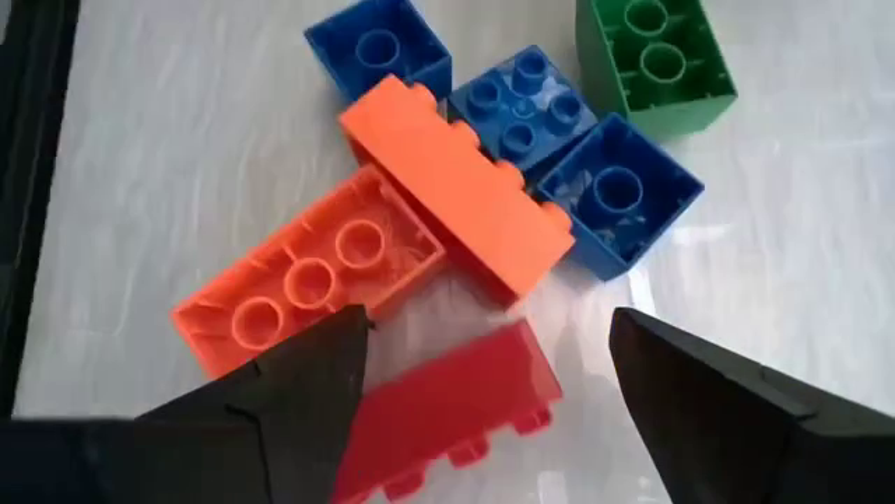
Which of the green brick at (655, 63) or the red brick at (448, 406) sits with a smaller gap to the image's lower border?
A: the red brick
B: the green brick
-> A: the red brick
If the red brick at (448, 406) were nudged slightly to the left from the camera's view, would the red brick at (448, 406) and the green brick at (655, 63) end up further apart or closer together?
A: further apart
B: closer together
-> A: further apart
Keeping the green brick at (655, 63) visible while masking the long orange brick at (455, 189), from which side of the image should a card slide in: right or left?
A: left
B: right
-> A: left
